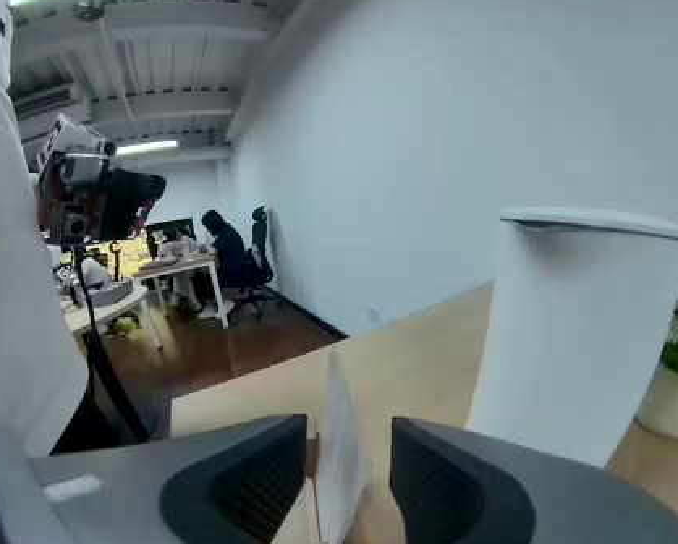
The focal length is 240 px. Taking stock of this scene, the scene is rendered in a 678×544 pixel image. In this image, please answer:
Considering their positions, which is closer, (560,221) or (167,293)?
(560,221)

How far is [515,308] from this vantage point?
0.12 metres

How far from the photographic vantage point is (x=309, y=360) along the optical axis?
1.290ft

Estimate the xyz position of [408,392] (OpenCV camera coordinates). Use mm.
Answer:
(91, 156, 287)

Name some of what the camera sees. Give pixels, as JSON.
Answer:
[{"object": "white card", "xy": [342, 447]}]

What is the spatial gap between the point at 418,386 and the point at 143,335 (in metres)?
3.29

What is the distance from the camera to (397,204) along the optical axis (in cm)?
117.8

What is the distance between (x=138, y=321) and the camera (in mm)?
2722

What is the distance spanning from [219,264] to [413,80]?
250.9 centimetres

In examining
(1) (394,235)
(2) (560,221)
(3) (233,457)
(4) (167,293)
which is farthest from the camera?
(4) (167,293)

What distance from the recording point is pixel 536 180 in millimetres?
613

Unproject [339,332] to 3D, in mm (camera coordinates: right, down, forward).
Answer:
(-1, 498, 1961)

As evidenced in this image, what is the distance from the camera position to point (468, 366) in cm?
32.0

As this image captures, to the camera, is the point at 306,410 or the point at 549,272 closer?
the point at 549,272

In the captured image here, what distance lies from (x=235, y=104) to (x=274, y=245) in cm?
243.6

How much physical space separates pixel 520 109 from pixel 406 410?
90.6 cm

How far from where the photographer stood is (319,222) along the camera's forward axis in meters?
1.86

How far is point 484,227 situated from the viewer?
0.82m
